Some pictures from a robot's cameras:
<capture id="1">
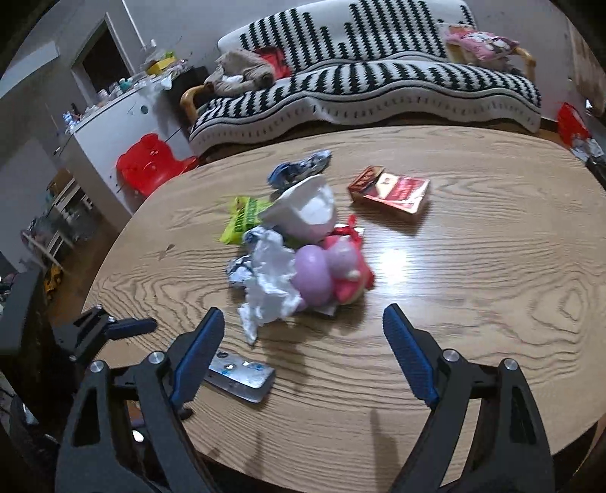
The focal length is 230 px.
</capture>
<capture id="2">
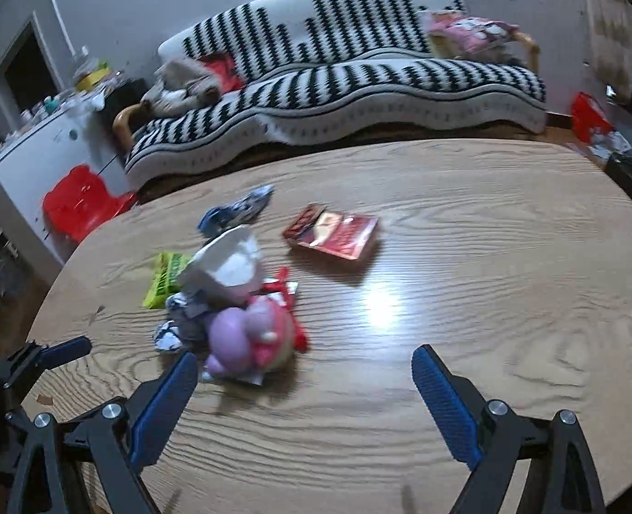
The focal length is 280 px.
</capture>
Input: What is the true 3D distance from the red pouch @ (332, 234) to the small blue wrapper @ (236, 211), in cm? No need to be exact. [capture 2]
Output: About 14 cm apart.
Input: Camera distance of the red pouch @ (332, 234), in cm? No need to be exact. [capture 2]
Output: Close to 27 cm.
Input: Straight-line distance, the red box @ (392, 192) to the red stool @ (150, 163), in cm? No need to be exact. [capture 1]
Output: Roughly 132 cm in a straight line.
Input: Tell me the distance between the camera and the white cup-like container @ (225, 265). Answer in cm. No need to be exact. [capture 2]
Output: 21 cm from the camera.
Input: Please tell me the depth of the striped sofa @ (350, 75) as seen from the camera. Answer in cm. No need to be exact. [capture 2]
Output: About 77 cm.
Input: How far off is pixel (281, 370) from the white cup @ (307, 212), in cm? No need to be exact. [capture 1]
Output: Roughly 14 cm.
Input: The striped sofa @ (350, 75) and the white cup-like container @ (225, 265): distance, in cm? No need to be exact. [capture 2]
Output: Close to 83 cm.
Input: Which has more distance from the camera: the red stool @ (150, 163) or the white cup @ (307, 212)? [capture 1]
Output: The red stool lies farther out.
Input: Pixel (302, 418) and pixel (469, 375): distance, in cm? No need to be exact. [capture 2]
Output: approx 13 cm
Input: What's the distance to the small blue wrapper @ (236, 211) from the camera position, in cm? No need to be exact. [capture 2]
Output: It's about 34 cm away.
